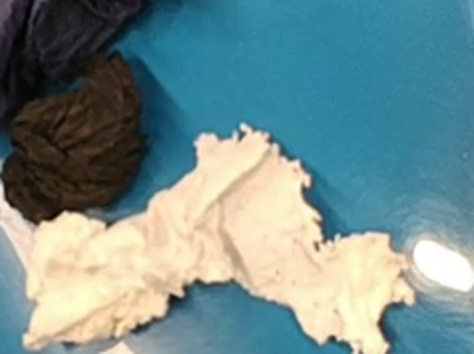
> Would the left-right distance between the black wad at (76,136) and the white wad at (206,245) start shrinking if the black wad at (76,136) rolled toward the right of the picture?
Yes.
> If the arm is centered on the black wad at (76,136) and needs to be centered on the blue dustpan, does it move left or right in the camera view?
Right.
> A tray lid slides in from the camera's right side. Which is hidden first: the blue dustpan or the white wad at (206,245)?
The blue dustpan.
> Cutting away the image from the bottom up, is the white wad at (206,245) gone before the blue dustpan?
Yes.
